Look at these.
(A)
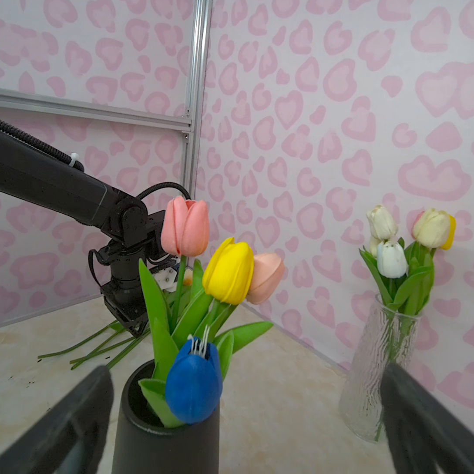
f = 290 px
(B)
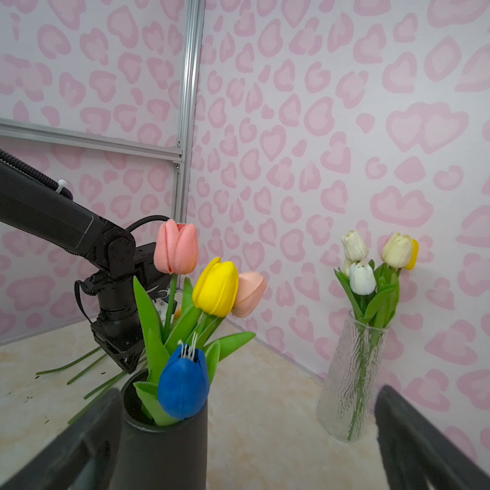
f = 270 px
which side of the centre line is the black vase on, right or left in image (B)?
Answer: Left
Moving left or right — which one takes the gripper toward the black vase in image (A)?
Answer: Left
